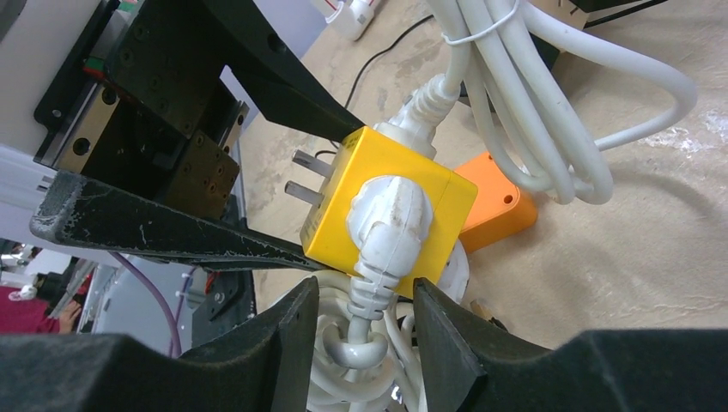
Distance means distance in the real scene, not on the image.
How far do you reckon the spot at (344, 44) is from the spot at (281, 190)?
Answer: 9.2 inches
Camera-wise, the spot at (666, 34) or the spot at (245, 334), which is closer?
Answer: the spot at (245, 334)
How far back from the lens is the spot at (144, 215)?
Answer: 5.1 inches
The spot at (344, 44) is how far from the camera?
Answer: 21.4 inches
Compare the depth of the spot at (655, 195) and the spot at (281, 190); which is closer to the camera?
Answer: the spot at (655, 195)
